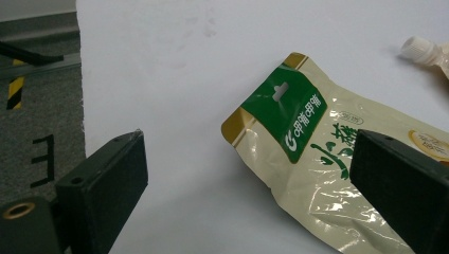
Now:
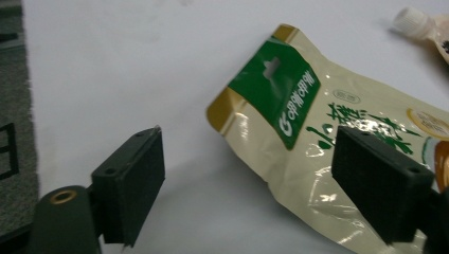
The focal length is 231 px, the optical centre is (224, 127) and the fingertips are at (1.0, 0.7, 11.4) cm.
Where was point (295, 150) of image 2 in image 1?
[299, 164]
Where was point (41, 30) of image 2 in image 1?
[92, 58]
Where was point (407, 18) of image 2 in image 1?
[413, 46]
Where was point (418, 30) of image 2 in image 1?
[425, 57]
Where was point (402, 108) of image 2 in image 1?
[405, 130]
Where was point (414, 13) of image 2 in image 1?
[420, 41]
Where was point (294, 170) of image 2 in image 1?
[297, 181]
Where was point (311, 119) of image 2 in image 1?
[316, 137]
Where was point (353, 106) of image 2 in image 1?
[356, 126]
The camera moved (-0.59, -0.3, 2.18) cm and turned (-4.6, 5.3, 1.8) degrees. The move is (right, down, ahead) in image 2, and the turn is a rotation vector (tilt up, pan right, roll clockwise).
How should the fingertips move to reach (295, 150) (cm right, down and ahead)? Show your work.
Match in image 1: (299, 164)
Lens distortion: small
With the camera's turn undone = (299, 164) rotated by (4.6, -5.3, -1.8) degrees = (276, 143)
Disparity in x = 276 - 295 = -19 px
Pixels from centre = 276 - 224 = 52 px
Depth = (focal length * move right - pixels from centre * move ahead) / disparity = (231 * (-0.59) - 52 * 2.18) / (-19) = (-136.29 - 113.36) / (-19) = -249.65 / (-19) = 13.1 cm
Right of the camera = (x - centre x) * depth / focal length = (295 - 224) * 13.1 / 231 = 4.0 cm
Down from the camera = (y - centre y) * depth / focal length = (150 - 127) * 13.1 / 231 = 1.3 cm
From the fingertips = (right, down, depth) - fingertips = (4.0, 1.3, 13.1) - (1.0, 0.7, 11.4) = (3.0, 0.6, 1.7) cm
Is that point where the fingertips would close? maybe
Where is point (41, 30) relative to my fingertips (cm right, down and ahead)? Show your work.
Match in image 1: (92, 58)
Lens distortion: small
With the camera's turn undone = (92, 58) rotated by (4.6, -5.3, -1.8) degrees = (55, 37)
Disparity in x = 55 - 41 = 14 px
Pixels from centre = 55 - 224 = -169 px
Depth = (focal length * move right - pixels from centre * move ahead) / disparity = (231 * (-0.59) - (-169) * 2.18) / 14 = (-136.29 - (-368.42)) / 14 = 232.13 / 14 = 16.6 cm
Right of the camera ≈ -13.3 cm
Down from the camera ≈ -7.1 cm
From the fingertips = (right, down, depth) - fingertips = (-13.3, -7.1, 16.6) - (1.0, 0.7, 11.4) = (-14.3, -7.8, 5.2) cm
Is that point where the fingertips would close? no
